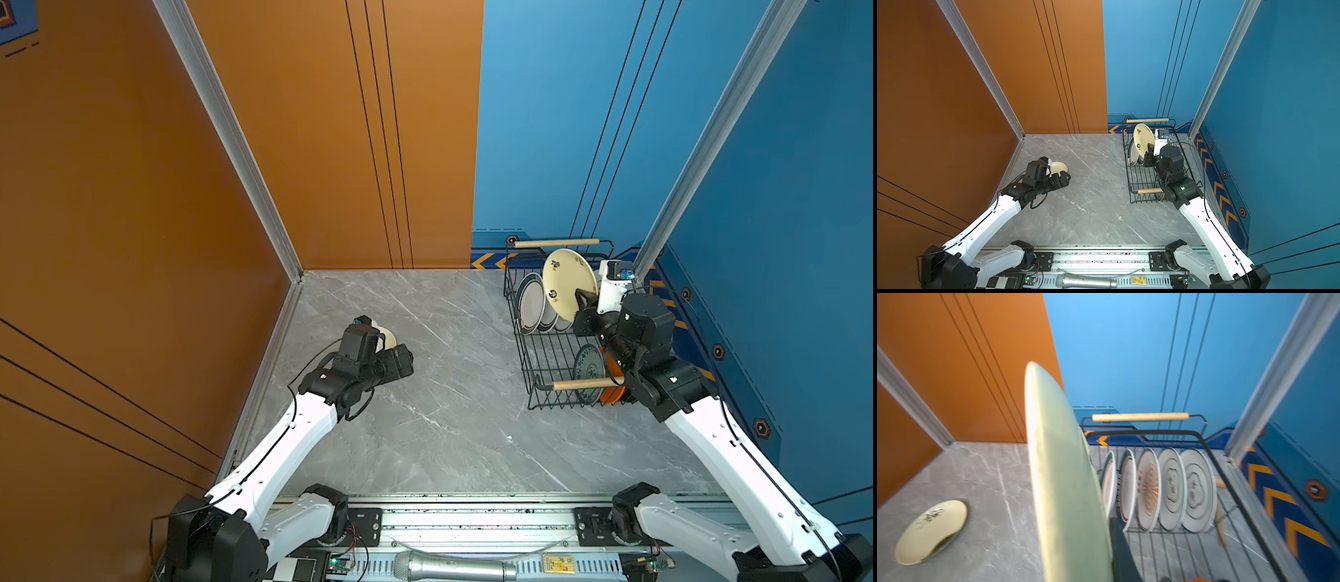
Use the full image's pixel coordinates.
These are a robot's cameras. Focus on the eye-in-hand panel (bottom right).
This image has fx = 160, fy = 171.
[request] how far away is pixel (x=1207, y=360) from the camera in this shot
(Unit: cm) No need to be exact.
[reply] 44 cm
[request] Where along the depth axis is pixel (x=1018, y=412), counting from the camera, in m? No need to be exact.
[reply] 0.62 m
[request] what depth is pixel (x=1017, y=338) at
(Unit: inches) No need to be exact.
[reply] 18 in
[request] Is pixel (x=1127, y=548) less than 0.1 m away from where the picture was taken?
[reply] Yep
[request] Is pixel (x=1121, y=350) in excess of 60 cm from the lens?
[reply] Nope
